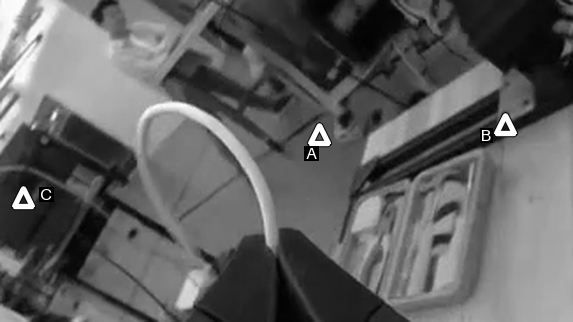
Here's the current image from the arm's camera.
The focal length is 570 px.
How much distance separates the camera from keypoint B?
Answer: about 0.75 m
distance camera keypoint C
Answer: about 2.71 m
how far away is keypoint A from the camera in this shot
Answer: about 3.54 m
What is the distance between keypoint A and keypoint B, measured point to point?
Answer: about 2.80 m
